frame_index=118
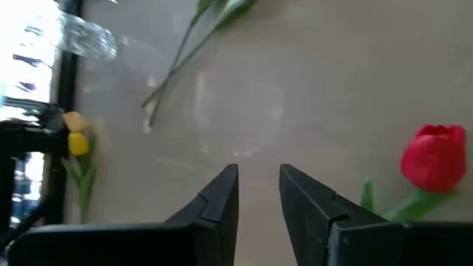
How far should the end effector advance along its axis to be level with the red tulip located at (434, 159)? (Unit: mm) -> 49
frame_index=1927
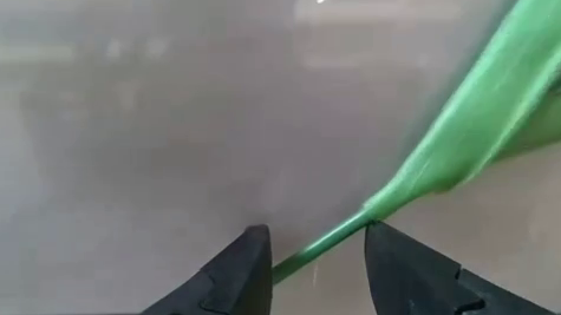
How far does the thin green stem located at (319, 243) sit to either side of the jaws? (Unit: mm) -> left 2
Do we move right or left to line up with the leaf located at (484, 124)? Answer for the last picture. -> right
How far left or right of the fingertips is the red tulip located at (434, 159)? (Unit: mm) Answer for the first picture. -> right 122
